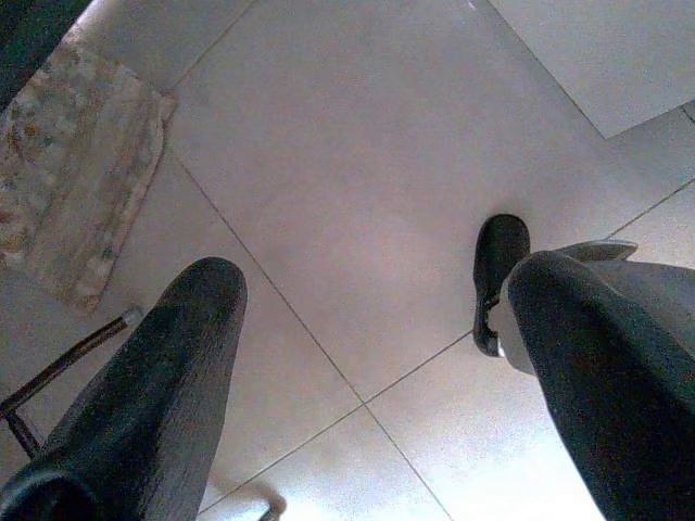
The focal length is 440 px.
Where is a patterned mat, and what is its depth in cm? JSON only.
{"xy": [76, 174], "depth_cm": 65.3}
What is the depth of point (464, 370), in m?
0.604
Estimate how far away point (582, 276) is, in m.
0.083
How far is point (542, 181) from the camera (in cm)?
56.7
